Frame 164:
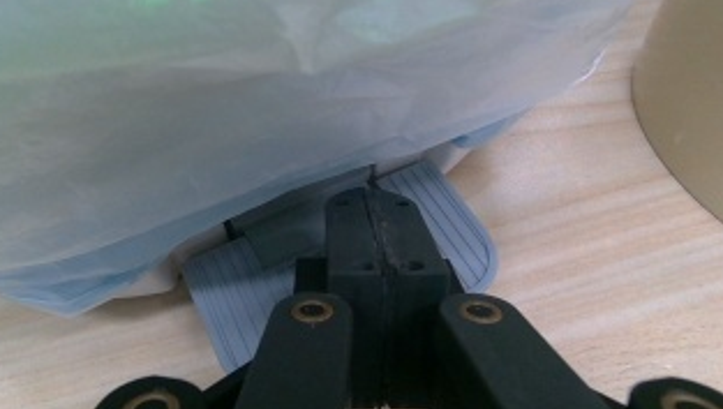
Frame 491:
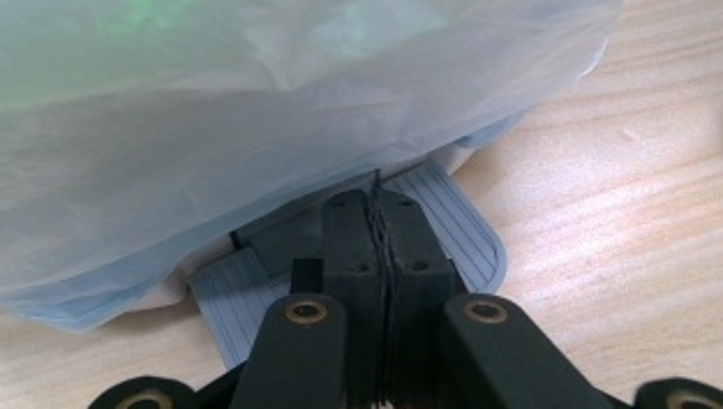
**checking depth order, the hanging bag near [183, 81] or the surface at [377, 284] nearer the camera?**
hanging bag near [183, 81]

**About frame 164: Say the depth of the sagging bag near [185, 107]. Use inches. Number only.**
2.5

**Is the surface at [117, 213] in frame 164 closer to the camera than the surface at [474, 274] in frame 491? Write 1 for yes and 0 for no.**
1

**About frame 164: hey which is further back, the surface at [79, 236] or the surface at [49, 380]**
surface at [49, 380]

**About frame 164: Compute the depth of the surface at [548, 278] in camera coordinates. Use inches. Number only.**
5.0

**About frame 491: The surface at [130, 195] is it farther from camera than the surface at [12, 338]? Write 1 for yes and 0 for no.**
0

